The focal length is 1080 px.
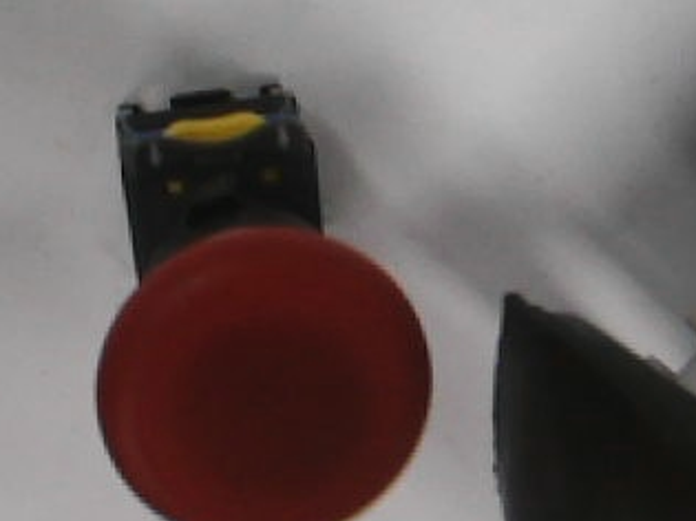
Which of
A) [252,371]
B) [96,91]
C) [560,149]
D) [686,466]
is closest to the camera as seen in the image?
[686,466]

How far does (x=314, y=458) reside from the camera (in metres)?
0.129

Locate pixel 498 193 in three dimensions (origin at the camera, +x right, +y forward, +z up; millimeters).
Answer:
(28, 205, 13)

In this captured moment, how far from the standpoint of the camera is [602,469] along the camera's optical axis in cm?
10.3

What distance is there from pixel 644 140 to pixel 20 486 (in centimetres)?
13.4

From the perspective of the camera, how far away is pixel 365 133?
0.642 ft

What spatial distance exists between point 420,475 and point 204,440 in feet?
0.349

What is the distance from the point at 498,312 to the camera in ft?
0.703

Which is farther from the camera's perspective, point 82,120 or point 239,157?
point 82,120

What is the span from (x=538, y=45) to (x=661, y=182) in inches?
1.45

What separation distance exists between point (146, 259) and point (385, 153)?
6.0 centimetres

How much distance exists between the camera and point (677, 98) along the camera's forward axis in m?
0.205

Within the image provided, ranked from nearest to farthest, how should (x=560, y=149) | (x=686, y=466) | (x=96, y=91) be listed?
(x=686, y=466) < (x=96, y=91) < (x=560, y=149)

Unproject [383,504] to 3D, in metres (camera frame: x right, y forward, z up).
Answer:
(0.006, 0.226, -0.048)

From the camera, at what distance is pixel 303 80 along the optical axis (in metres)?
0.190

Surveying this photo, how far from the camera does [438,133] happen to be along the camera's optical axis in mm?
198

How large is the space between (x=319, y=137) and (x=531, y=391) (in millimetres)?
86

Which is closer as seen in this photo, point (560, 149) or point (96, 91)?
point (96, 91)

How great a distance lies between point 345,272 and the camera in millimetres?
123

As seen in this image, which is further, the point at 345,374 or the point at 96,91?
the point at 96,91

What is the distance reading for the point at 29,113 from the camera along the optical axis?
182 millimetres

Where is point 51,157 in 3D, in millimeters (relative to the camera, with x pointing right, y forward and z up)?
(-52, 185, 18)
